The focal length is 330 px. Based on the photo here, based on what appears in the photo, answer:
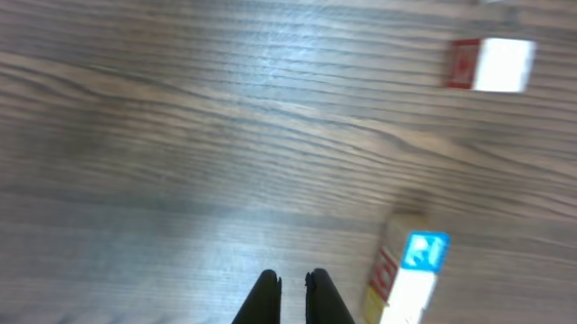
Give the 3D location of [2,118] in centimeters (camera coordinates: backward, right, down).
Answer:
(-17.8, -15.4, -2.3)

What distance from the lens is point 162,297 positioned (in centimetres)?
22.8

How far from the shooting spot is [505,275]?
29.3cm

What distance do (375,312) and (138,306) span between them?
0.560 ft

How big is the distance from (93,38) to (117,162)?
6.9 cm

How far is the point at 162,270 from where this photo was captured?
223 millimetres

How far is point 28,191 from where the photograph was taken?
191 millimetres

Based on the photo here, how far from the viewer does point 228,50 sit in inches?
7.58

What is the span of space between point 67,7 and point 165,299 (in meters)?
0.187

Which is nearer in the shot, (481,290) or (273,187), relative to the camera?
(273,187)

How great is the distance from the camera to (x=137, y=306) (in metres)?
0.226

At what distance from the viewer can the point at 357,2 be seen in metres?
0.200

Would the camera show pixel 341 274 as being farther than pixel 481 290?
No

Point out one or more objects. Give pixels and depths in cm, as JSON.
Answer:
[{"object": "red-sided cube", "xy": [491, 65], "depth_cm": 19.6}]

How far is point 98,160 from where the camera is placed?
19.4 centimetres

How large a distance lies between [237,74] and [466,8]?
0.502 ft

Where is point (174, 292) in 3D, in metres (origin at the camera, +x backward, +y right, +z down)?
(-0.229, -0.080, 0.091)
